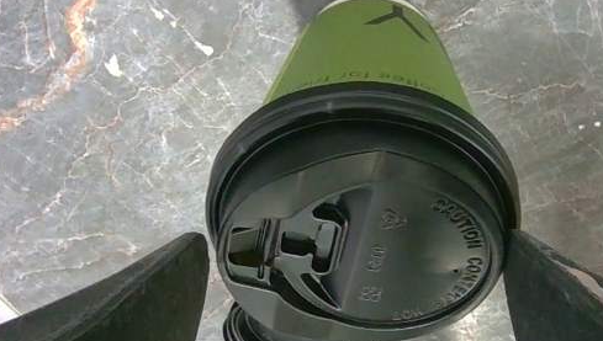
**i need the depth for the surface at (125, 328)**
About 9.8 centimeters.

**At what distance from the camera does the surface at (482, 313) appear?**
About 33.1 centimeters.

**Between the surface at (590, 280) and the surface at (518, 131), what's the distance?**
The distance is about 16.3 centimeters.

**Estimate how far from the lens the surface at (518, 131) is.**
Its depth is about 24.7 centimeters.

**The surface at (120, 303) vs the surface at (222, 73), which is nearer the lens?**
Pretty sure it's the surface at (120, 303).

**How far is the surface at (482, 313) away from the surface at (125, 328)?**
It's about 28.3 centimeters.

**Give the 3D distance separating the surface at (222, 73) and the surface at (120, 303).**
Just about 17.3 centimeters.

**Estimate the distance between the camera and the surface at (474, 245).**
Approximately 13.3 centimeters.

